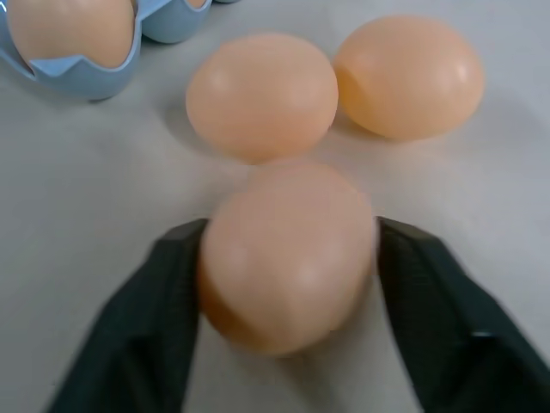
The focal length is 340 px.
Operator: Can you see a loose egg?
Robot: yes
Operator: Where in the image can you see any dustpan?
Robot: I don't see the dustpan anywhere in the frame.
